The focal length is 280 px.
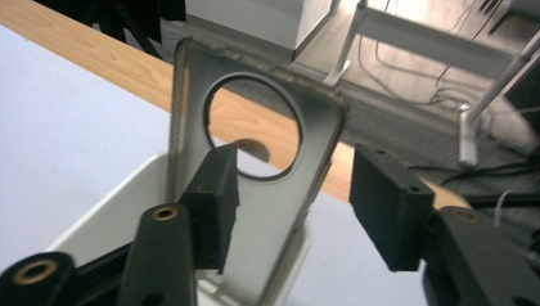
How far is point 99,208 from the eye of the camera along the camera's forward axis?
132 millimetres

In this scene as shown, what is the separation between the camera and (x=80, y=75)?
343 millimetres

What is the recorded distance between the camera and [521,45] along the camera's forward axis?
2.183 m

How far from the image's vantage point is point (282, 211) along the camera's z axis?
0.474ft

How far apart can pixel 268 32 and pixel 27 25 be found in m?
1.333

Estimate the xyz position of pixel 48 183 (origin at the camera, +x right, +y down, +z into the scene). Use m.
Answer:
(-0.194, 0.026, 0.242)

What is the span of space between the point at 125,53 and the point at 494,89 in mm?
1589

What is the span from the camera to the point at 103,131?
289mm

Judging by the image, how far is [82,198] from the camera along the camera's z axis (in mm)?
237

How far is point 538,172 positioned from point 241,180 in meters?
1.709

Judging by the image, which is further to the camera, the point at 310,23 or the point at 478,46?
the point at 310,23

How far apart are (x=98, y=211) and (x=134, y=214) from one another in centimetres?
2.7

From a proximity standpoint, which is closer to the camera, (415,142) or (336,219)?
(336,219)

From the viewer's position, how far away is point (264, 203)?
14.7 cm

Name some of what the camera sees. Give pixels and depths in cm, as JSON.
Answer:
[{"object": "case", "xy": [255, 192], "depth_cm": 14.6}]

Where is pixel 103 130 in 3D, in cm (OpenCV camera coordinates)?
(-17.4, -2.3, 29.0)

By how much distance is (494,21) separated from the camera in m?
2.429

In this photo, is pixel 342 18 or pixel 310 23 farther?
pixel 342 18
